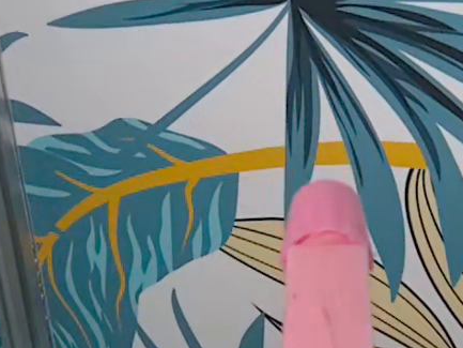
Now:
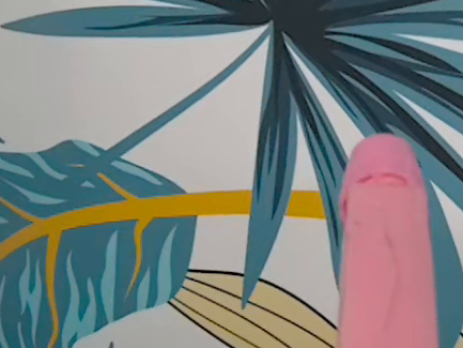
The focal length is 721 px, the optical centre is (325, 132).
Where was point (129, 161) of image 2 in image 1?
[174, 131]
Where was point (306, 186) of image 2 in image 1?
[331, 138]
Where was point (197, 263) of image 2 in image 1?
[242, 213]
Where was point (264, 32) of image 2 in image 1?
[283, 10]
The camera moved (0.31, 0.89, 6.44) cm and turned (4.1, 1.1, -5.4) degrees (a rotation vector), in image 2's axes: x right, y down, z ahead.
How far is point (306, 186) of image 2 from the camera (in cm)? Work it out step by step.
Match in image 1: (331, 138)
Lens distortion: small
With the camera's turn undone = (331, 138) rotated by (-4.1, -1.1, 5.4) degrees = (314, 190)
Shift in x = 314 - 306 = 8 px, too small to triangulate
Depth by eye ≈ 40.3 cm
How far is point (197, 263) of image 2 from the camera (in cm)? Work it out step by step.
Match in image 1: (242, 213)
Lens distortion: small, but non-square pixels can throw off triangulation
Depth by eye ≈ 45.2 cm
